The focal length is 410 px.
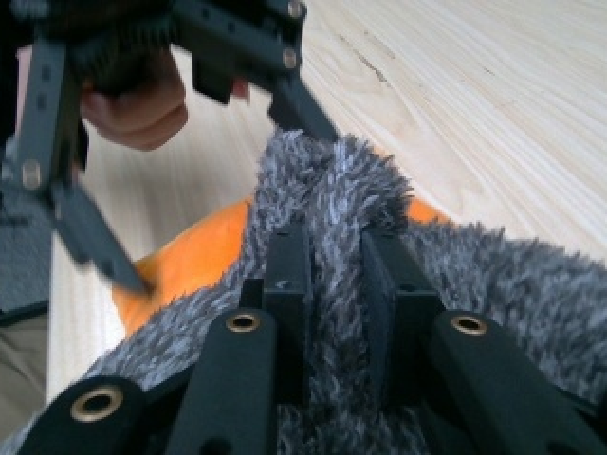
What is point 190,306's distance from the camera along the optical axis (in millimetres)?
88

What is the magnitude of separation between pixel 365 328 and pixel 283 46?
11.5 centimetres

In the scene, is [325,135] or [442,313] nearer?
[442,313]

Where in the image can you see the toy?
(192, 256)

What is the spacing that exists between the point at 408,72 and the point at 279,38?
0.22 m

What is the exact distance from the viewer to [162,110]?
0.17 meters

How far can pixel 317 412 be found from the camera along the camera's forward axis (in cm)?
7.9

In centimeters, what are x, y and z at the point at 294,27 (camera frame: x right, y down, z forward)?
(-0.4, -7.8, 16.0)

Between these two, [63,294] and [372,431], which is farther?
[63,294]

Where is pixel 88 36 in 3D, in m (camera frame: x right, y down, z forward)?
(-0.074, -0.065, 0.138)

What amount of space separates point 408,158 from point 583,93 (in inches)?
5.99

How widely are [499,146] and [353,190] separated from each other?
230mm

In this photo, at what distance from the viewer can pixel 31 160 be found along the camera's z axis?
0.12m

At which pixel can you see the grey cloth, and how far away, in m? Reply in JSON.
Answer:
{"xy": [532, 292], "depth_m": 0.086}

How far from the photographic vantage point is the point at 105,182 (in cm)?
28.2

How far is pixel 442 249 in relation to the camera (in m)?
0.09

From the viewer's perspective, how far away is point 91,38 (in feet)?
0.45

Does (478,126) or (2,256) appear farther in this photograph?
(2,256)

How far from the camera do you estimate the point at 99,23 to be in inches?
5.44
